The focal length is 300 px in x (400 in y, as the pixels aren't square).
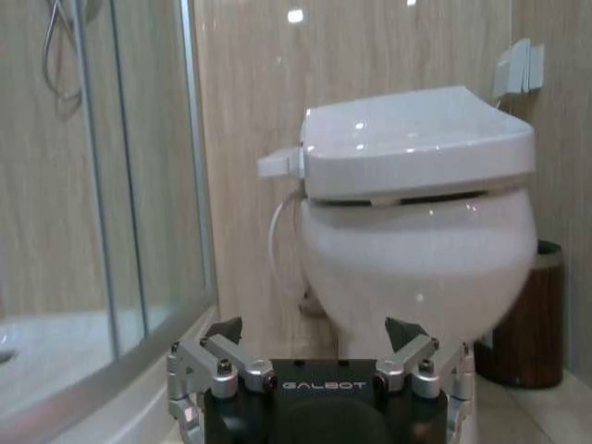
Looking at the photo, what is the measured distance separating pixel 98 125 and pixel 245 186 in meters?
0.51

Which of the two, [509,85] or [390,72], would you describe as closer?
[509,85]

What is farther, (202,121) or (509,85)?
(202,121)

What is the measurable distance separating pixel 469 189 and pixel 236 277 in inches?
35.99

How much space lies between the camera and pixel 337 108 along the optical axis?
750 millimetres

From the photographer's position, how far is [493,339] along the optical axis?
32.94 inches

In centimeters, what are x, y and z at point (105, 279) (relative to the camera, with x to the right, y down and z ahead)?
(-43.4, 9.4, 66.7)

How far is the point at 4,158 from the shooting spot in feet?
3.81

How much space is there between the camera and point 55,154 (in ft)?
3.77

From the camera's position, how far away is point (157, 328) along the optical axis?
0.79 m

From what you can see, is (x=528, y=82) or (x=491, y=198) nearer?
(x=491, y=198)

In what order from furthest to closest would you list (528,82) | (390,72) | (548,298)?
(390,72), (528,82), (548,298)

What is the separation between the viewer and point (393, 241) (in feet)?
1.31

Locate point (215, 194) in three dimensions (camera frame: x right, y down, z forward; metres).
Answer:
(-0.315, -0.082, 1.126)

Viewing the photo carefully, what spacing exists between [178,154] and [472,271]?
1026 millimetres

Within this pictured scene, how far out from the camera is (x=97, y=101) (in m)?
0.68

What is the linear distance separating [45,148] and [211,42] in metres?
0.71

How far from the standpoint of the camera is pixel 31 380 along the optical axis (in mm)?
871

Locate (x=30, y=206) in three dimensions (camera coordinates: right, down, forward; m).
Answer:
(-1.052, -0.049, 1.168)

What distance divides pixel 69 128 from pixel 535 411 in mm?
1628

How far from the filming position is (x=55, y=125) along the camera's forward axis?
3.747 ft

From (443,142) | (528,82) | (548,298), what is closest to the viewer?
(443,142)

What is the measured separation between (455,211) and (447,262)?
4.9 centimetres
